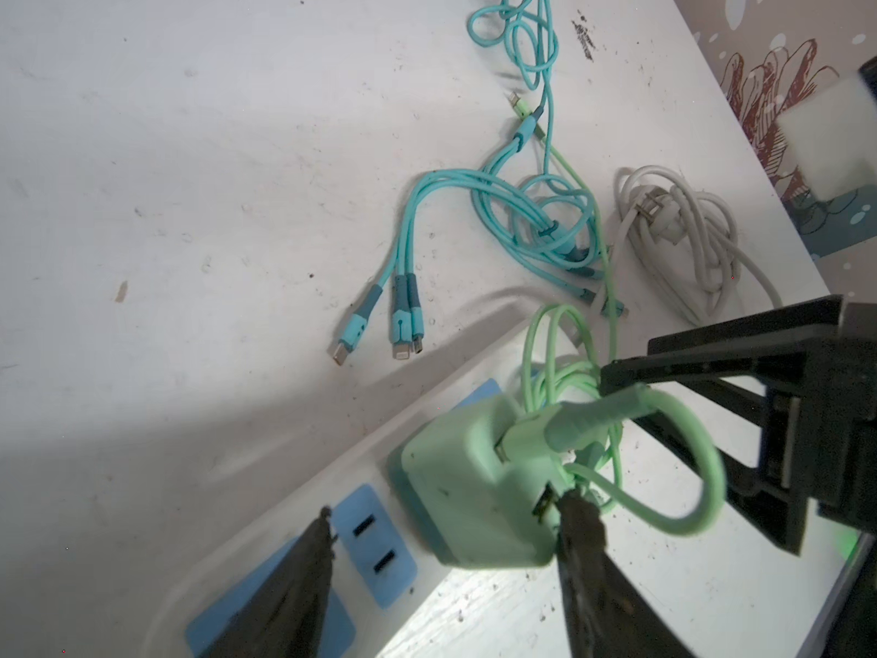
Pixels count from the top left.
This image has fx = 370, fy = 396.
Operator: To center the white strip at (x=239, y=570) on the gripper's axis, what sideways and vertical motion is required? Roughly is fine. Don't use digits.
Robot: left six centimetres, down two centimetres
